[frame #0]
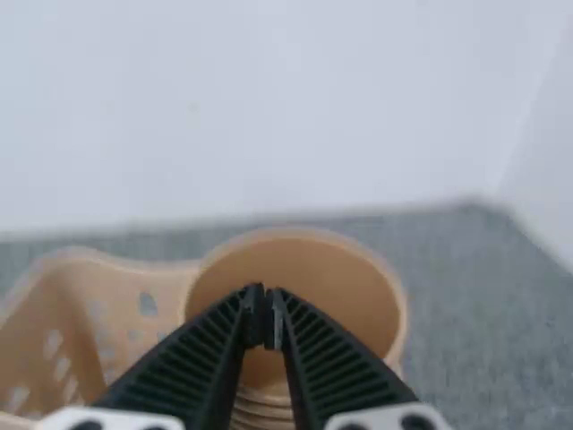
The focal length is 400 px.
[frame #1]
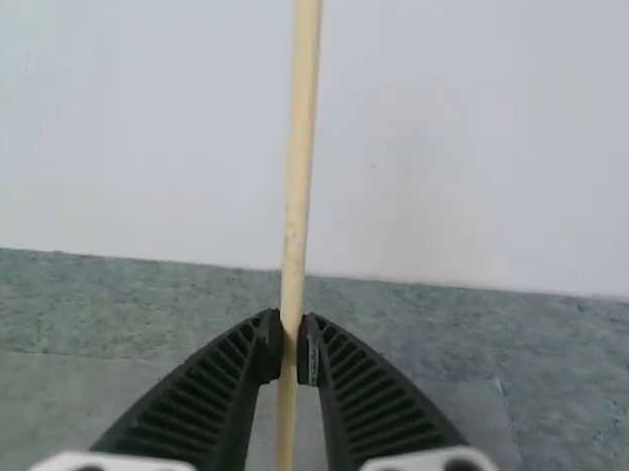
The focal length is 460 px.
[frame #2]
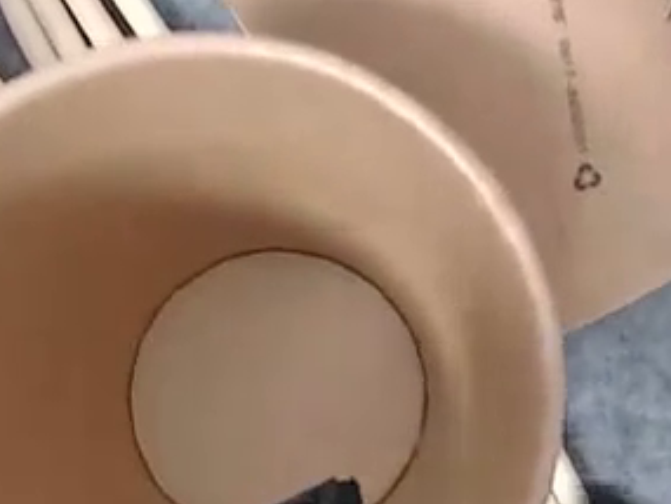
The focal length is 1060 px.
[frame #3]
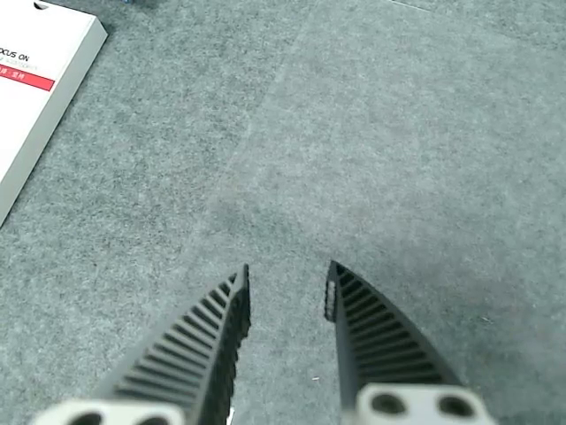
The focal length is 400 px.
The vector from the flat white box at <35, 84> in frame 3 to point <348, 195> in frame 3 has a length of 24.8 centimeters.
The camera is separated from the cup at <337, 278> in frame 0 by 17.8 centimeters.
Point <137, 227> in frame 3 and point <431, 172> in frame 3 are 21.5 centimeters apart.
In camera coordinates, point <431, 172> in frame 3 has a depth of 28.8 centimeters.
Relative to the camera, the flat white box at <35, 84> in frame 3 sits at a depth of 30.1 centimeters.
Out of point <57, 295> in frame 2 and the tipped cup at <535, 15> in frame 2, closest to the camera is the tipped cup at <535, 15> in frame 2.
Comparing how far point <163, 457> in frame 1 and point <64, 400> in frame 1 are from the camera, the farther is point <64, 400> in frame 1.
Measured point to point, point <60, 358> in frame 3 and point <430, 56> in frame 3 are 34.5 centimeters apart.
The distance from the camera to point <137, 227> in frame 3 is 28.8 centimeters.
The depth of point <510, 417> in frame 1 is 38.8 centimeters.
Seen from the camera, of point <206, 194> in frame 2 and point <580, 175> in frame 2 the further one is point <206, 194> in frame 2.
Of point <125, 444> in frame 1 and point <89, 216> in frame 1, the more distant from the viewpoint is point <89, 216> in frame 1.
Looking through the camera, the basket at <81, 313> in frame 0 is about 18.7 centimeters away.
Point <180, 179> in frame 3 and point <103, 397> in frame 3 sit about 23.2 centimeters from each other.
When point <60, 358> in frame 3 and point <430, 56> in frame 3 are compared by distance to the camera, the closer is point <60, 358> in frame 3.
